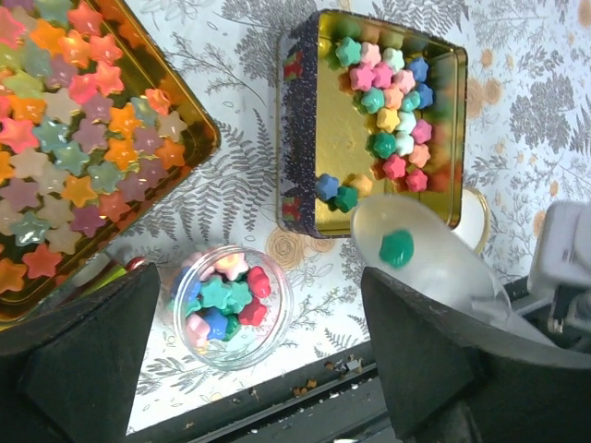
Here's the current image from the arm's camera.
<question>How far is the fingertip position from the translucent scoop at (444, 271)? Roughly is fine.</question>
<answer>5 inches.</answer>
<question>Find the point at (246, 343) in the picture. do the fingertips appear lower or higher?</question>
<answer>Higher.</answer>
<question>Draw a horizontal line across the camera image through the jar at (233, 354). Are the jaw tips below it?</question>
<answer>No.</answer>
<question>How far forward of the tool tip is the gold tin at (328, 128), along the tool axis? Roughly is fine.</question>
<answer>8 inches.</answer>
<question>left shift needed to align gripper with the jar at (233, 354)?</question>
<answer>Yes.</answer>
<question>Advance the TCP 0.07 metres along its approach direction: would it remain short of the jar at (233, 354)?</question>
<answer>No.</answer>
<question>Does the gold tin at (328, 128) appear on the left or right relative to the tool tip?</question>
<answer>Right.</answer>
